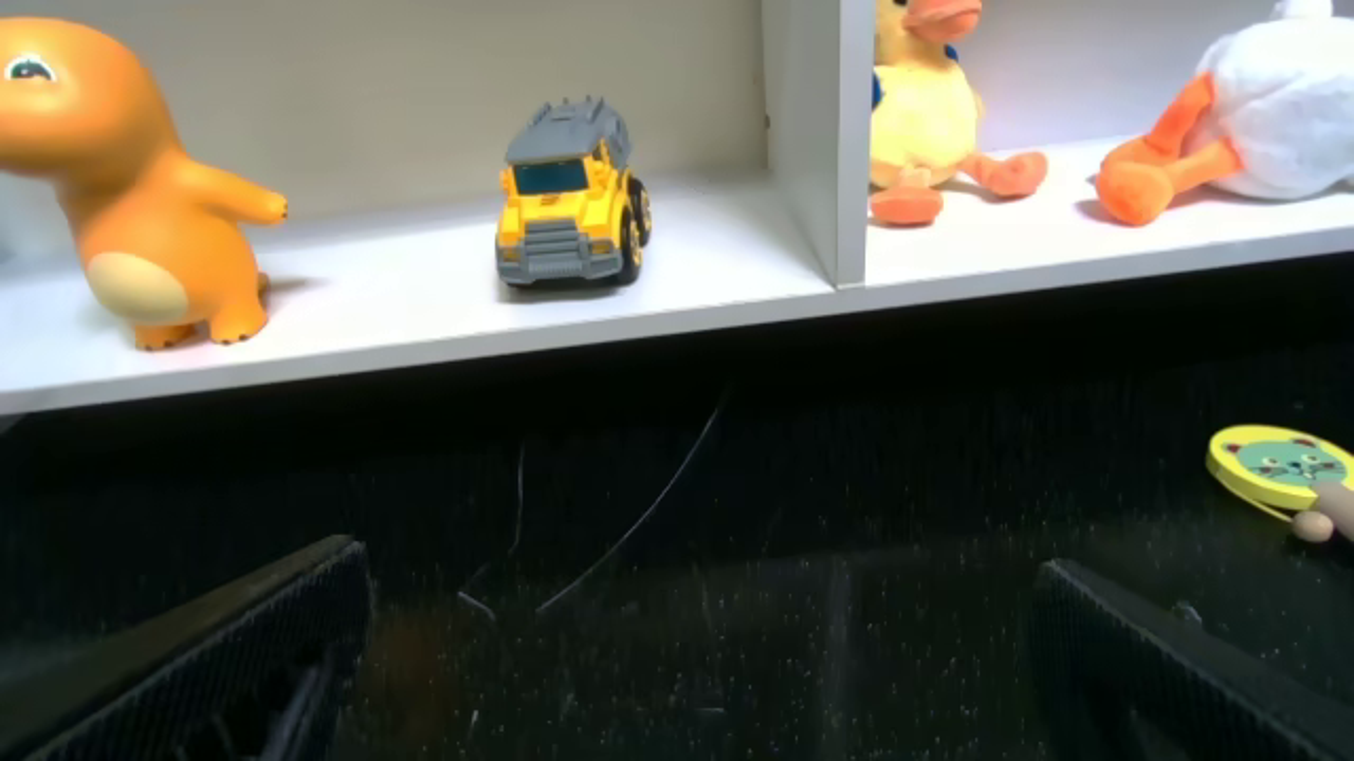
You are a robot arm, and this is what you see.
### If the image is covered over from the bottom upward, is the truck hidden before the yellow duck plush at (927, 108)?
Yes.

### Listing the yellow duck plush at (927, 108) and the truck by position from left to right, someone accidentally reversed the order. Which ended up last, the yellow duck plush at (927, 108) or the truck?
The truck.

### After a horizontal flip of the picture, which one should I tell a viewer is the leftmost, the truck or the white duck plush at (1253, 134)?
The white duck plush.

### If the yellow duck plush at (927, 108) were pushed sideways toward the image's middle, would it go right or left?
Left.

